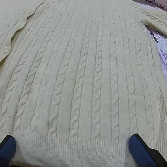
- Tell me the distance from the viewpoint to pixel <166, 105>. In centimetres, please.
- Roughly 13.1cm
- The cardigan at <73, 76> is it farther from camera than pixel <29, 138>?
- Yes
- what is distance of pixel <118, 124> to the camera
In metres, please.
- Roughly 0.116m
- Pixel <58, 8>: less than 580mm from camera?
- Yes
